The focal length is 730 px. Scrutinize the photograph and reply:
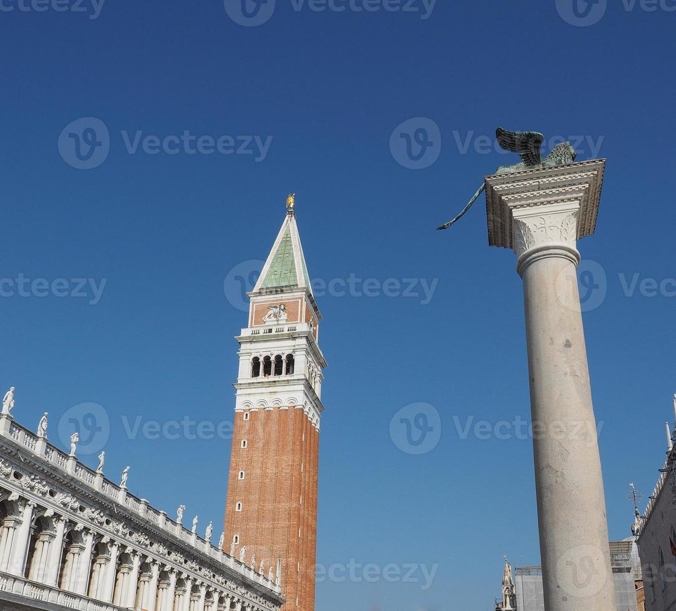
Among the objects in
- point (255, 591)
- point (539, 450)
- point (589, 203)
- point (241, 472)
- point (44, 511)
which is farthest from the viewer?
point (241, 472)

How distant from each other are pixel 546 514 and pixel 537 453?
0.85 m

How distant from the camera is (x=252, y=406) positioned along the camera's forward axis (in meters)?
72.1

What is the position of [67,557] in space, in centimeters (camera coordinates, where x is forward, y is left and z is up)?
(3086, 1143, -1064)

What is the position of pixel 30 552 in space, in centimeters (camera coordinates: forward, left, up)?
(2825, 1189, -955)

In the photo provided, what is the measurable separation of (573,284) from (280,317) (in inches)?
2551

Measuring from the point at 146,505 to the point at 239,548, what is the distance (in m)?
31.6

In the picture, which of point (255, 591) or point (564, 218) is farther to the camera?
point (255, 591)

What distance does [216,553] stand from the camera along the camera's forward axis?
1881 inches

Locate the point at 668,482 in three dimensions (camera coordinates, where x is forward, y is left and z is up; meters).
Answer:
(34.00, -15.38, -8.24)

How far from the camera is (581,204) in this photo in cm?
1217

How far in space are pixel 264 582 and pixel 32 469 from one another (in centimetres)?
3556

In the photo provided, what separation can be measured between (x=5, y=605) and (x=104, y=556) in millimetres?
8011

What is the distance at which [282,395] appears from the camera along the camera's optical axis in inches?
2817

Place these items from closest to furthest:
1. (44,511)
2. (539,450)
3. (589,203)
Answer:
(539,450) → (589,203) → (44,511)

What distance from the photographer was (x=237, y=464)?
7069 cm

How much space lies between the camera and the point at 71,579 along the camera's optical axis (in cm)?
3072

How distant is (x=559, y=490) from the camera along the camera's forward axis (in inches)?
396

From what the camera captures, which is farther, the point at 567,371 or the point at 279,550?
the point at 279,550

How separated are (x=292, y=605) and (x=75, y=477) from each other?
39459 mm

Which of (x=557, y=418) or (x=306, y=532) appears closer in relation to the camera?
(x=557, y=418)

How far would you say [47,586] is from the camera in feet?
92.5

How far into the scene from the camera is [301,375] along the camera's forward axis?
71562mm
